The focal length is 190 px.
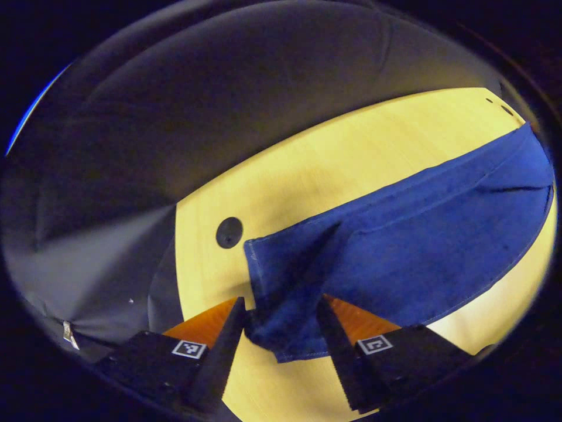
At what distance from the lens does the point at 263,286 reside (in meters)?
0.21

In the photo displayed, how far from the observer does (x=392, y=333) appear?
60 millimetres

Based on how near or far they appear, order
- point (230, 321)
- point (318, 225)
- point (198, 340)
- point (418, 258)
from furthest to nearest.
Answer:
point (318, 225)
point (418, 258)
point (230, 321)
point (198, 340)

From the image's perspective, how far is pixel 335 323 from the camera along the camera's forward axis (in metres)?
0.09

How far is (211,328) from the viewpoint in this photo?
0.280 feet

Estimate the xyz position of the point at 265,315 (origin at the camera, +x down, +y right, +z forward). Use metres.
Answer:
(0.136, -0.017, 0.184)

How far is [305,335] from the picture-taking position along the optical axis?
15.6 centimetres

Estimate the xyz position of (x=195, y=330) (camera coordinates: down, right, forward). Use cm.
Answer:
(7.9, -5.0, 7.9)

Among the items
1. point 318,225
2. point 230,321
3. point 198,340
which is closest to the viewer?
point 198,340

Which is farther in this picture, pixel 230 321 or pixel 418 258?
pixel 418 258

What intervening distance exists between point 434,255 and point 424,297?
4.9 centimetres

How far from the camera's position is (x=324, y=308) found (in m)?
0.12

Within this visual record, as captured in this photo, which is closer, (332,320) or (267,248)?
(332,320)

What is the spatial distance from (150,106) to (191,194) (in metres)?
0.24

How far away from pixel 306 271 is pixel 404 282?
0.11 meters

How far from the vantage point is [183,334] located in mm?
72

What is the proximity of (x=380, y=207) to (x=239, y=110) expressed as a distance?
21.9 cm

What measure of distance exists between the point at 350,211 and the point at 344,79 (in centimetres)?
21.2

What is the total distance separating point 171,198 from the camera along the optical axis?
1.165ft

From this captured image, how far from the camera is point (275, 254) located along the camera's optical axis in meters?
0.22

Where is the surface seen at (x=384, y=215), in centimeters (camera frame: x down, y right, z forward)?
(0.6, 11.2, 18.0)

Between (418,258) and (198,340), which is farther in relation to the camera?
(418,258)

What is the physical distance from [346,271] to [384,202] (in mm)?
93
